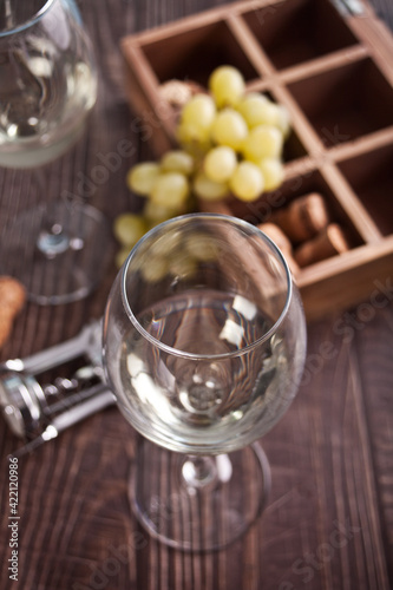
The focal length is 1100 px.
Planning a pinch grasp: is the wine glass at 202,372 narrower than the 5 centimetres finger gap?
No

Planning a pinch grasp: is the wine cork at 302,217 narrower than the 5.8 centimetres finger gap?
Yes

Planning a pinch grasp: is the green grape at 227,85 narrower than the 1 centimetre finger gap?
No

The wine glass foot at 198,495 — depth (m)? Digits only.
0.652

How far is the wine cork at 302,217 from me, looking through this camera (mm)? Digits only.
676

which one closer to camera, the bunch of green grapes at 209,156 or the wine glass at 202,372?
wine glass

